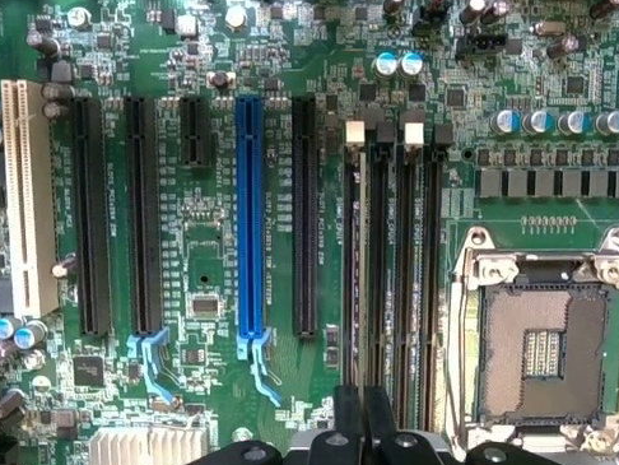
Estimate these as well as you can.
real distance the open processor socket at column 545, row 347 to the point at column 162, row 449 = 15.9 cm
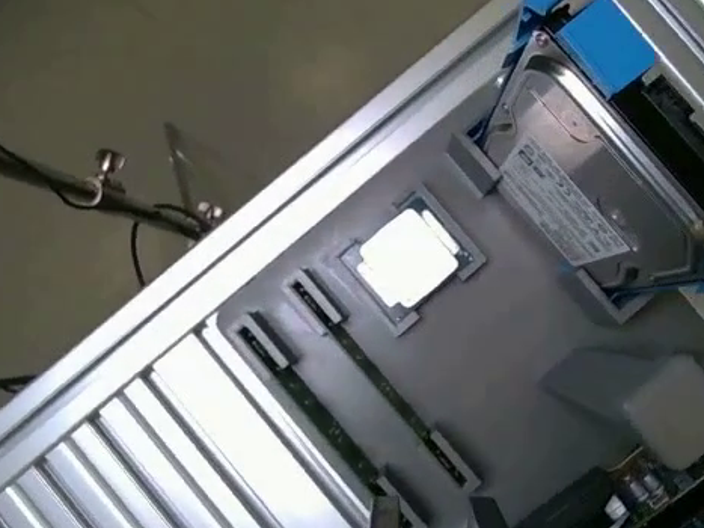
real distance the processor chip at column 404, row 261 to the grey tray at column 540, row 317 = 8.1 cm
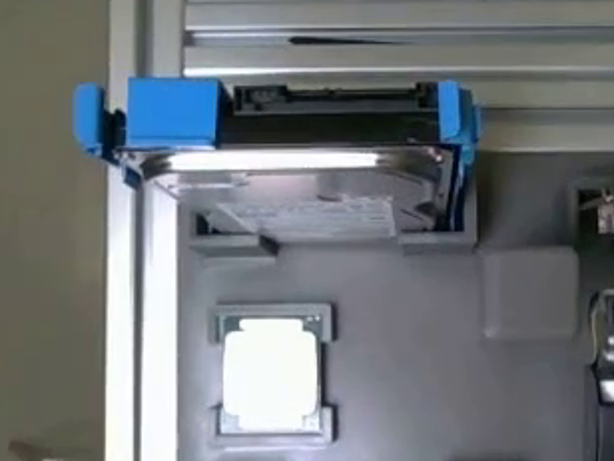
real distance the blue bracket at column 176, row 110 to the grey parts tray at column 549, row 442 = 22.7 cm
